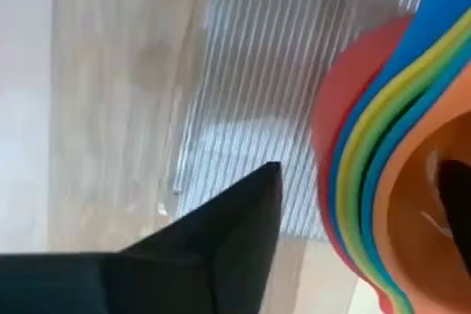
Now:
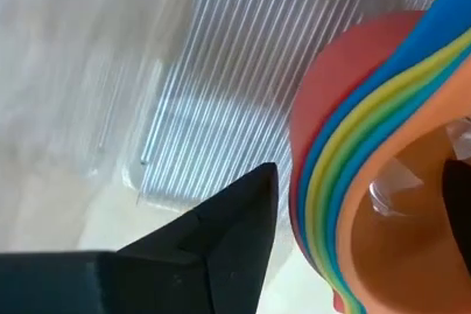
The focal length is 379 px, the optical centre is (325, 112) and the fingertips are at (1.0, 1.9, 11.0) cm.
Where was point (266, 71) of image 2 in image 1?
[277, 93]
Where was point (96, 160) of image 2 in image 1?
[132, 194]
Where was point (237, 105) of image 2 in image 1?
[258, 129]
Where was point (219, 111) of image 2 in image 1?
[242, 137]
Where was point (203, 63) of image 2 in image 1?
[218, 93]
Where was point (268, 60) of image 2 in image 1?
[278, 82]
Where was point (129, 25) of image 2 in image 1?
[151, 71]
